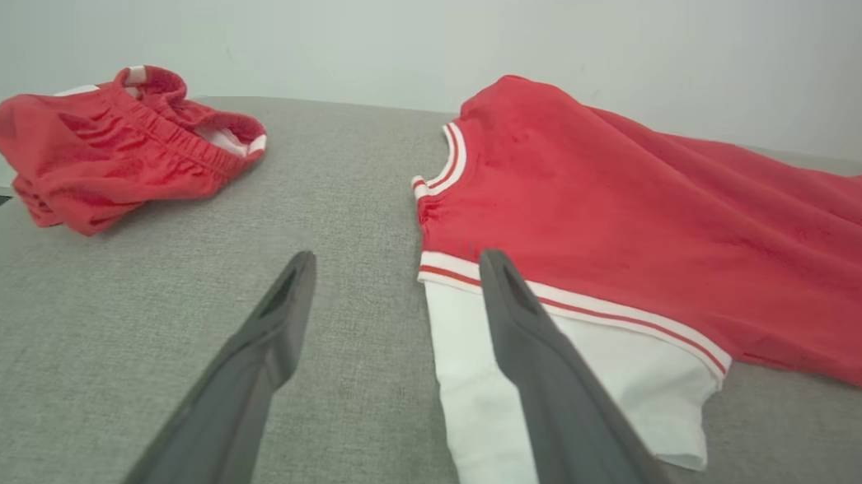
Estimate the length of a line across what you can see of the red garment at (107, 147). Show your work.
True size ≈ 14.4 cm
Endpoints: (16, 177), (219, 111)
Apparent size = √((219 - 16)² + (177 - 111)²) = 213 px
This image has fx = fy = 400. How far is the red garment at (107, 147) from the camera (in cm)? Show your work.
Distance = focal length · true size / apparent size = 400 · 14.4 / 213 = 27.0 cm
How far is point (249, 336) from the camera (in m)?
0.080
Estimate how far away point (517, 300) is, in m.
0.090
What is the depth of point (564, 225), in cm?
27.0
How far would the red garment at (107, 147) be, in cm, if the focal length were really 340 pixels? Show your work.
Distance = focal length · true size / apparent size = 340 · 14.4 / 213 = 23.0 cm
